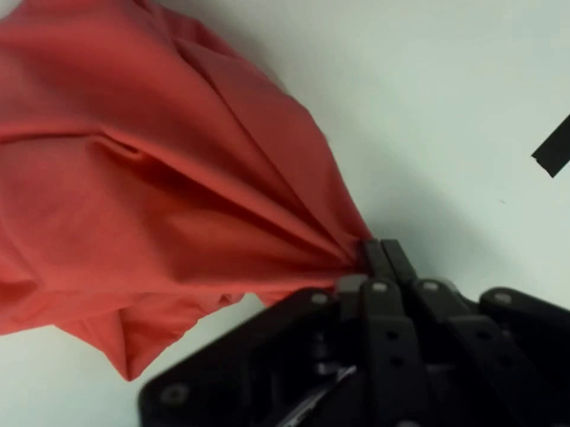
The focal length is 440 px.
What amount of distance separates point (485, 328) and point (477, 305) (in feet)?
0.085

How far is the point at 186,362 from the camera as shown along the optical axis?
0.096 meters

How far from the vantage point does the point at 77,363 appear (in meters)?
0.379

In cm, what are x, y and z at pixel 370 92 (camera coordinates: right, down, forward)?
(6.3, -8.9, 31.9)

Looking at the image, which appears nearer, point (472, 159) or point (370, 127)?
point (370, 127)

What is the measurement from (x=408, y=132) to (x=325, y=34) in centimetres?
11.0

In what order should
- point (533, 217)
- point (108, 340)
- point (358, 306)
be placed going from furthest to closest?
point (533, 217) > point (108, 340) > point (358, 306)

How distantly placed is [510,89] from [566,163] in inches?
5.11

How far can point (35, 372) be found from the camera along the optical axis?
371mm

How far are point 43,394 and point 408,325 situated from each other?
0.395 meters

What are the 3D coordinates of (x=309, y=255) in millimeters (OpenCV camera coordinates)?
(10, 18, 181)

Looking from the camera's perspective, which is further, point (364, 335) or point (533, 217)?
point (533, 217)

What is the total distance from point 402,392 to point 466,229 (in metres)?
0.397

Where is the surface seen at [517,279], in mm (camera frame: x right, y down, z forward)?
(279, 79, 516)

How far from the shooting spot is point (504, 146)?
0.391 m

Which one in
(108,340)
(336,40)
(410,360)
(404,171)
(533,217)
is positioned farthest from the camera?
(533,217)

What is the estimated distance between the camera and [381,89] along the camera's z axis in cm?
32.0

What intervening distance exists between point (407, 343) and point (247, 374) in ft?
0.115

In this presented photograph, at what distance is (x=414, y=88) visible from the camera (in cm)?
32.8

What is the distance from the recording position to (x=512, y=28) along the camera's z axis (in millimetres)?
325

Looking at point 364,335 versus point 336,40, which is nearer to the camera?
point 364,335

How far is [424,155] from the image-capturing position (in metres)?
0.368

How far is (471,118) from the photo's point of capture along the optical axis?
36.2 cm
